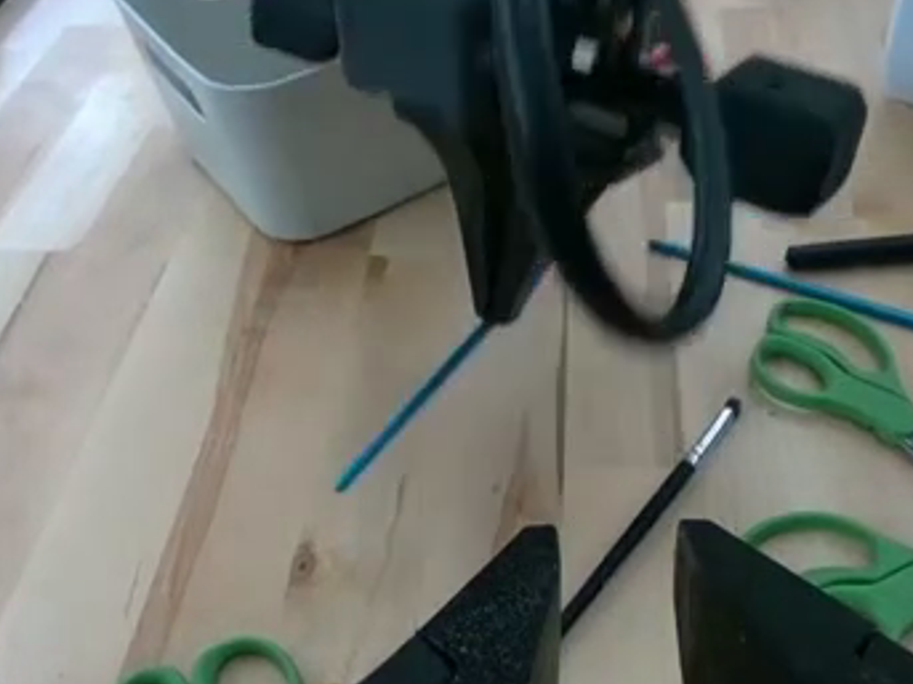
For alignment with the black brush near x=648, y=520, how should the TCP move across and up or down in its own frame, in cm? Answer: 2.5 right, then 7.8 down
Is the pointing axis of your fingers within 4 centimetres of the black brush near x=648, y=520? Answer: No.
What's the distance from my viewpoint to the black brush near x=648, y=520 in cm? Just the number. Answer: 28.8
